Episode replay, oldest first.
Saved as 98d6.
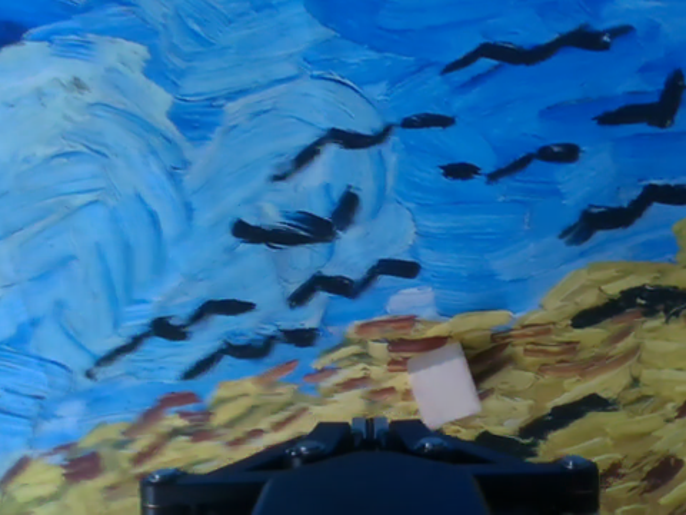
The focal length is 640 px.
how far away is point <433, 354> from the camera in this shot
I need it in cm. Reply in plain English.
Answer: Estimated at 33.9 cm.
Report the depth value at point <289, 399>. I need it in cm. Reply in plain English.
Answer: 35.8 cm from the camera.
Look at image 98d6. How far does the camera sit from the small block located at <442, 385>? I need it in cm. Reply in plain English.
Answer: Looks like 31.8 cm.
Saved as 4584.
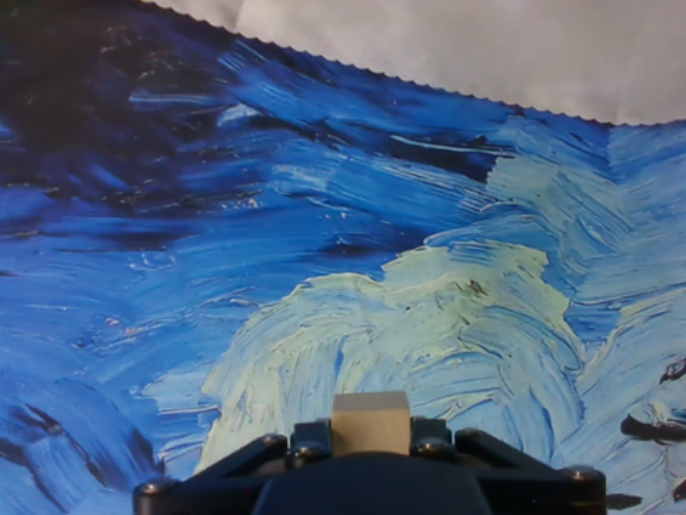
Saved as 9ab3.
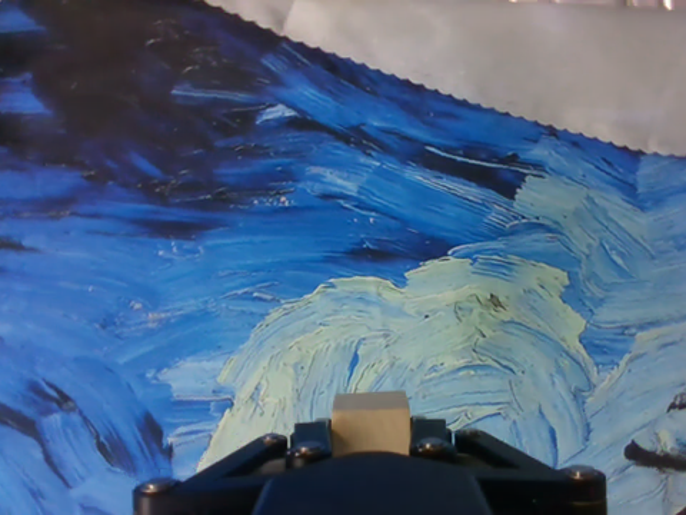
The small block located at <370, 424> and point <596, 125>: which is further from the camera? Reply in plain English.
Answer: Point <596, 125>.
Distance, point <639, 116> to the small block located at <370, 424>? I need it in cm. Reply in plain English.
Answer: Around 26.4 cm.
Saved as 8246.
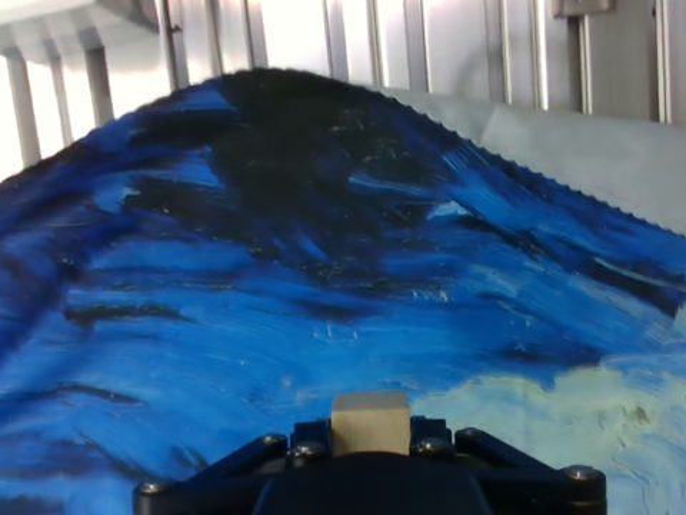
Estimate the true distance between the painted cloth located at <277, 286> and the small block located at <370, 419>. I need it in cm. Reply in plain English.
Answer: ~20.6 cm
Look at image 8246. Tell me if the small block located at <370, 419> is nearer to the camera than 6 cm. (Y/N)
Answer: N
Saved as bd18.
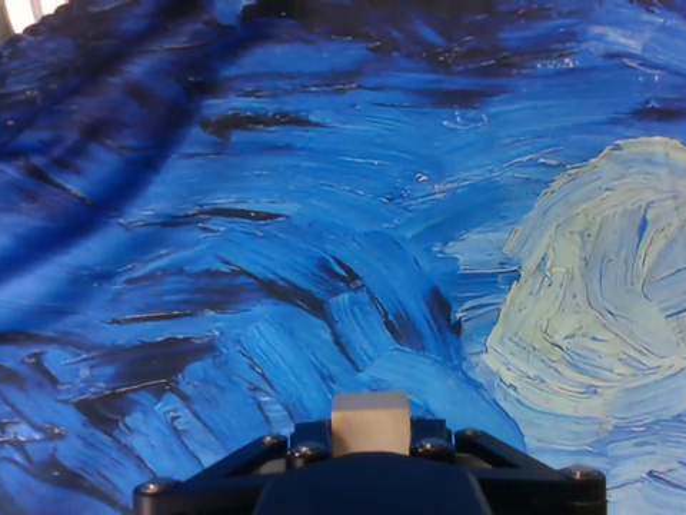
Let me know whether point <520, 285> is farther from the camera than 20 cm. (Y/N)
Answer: Y
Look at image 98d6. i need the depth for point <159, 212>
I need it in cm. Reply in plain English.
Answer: I'd say 35.4 cm.
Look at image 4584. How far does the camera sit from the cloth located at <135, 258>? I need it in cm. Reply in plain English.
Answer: I'd estimate 34.6 cm.
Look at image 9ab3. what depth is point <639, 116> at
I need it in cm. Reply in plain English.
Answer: It's 33.0 cm away.
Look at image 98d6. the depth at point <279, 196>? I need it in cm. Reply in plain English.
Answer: Roughly 34.6 cm.
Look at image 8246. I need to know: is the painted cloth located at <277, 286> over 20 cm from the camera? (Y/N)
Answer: Y
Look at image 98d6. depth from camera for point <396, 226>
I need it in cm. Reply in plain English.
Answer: Estimated at 34.2 cm.
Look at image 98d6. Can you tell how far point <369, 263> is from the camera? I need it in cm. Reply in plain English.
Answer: Depth: 34.5 cm.
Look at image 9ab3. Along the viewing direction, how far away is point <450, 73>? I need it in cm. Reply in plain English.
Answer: The depth is 32.4 cm.
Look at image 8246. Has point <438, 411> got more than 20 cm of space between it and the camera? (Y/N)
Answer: Y
